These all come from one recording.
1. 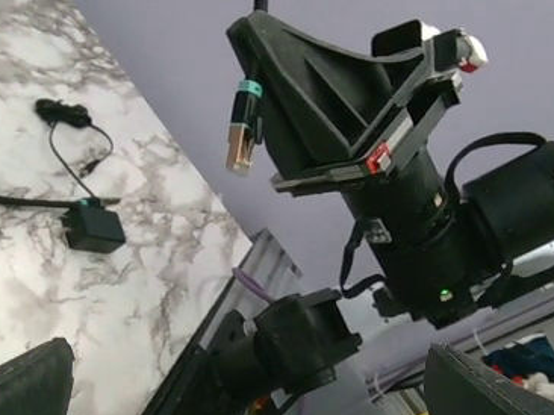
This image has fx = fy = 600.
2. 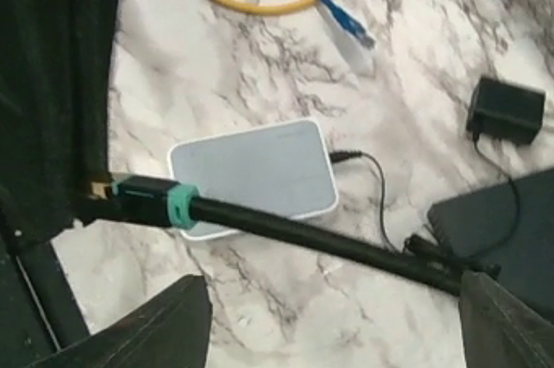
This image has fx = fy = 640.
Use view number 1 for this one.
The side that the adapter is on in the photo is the left.
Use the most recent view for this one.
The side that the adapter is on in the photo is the right.
